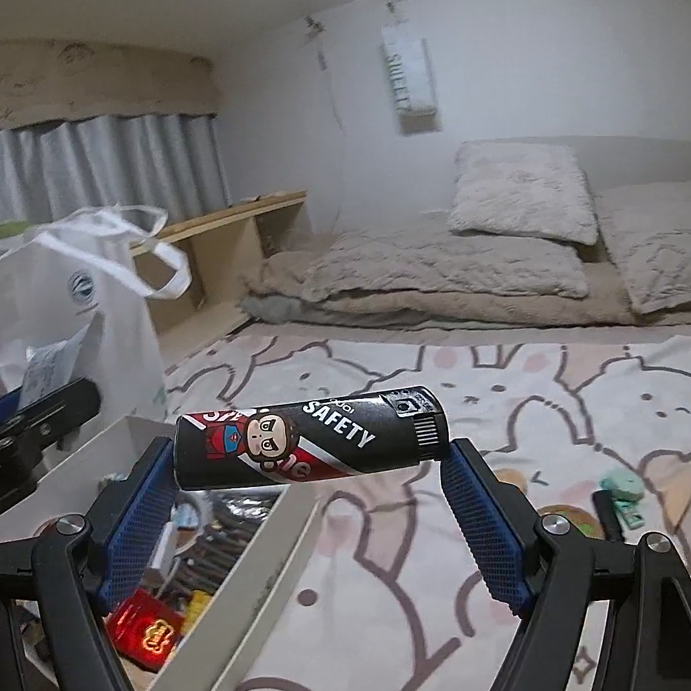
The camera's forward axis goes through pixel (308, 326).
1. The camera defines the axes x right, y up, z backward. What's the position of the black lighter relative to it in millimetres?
(24, -26, -109)
